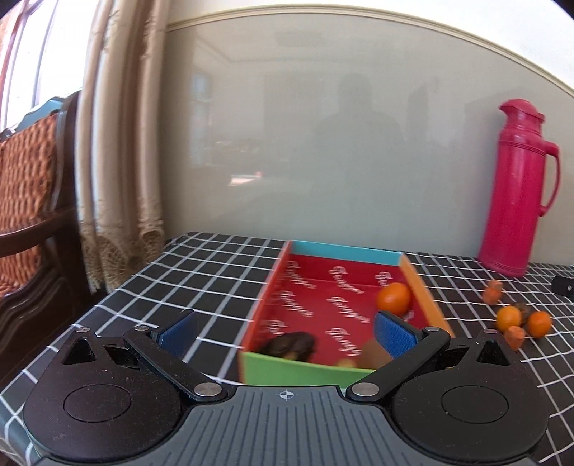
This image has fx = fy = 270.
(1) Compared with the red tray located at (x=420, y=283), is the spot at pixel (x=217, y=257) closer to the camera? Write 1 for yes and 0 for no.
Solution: 0
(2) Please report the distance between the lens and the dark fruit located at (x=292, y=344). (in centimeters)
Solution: roughly 20.9 cm
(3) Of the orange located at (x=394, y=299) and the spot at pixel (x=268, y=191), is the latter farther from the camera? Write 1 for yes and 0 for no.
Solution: 1
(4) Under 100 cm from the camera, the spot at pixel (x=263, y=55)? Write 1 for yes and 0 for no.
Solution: 1
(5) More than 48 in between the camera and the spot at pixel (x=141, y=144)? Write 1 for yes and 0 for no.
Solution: 0
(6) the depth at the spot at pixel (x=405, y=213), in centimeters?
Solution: roughly 54.3 cm
